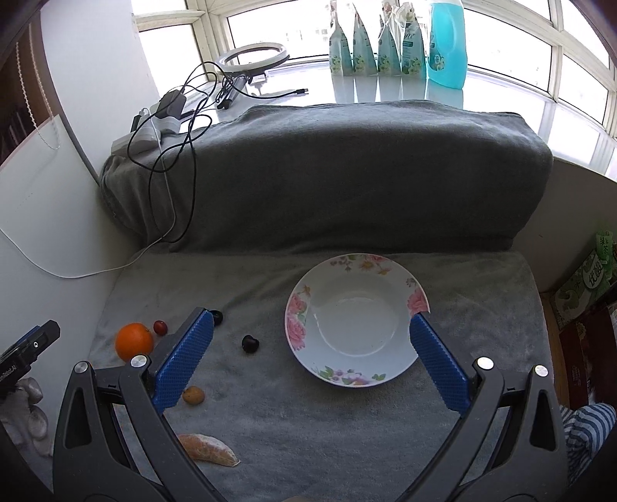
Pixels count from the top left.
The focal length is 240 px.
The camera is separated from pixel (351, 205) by 13.0 inches.
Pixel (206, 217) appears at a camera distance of 15.6 inches.
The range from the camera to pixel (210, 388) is 10.4 inches.
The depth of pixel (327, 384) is 9.9 inches.
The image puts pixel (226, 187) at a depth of 13.2 inches.
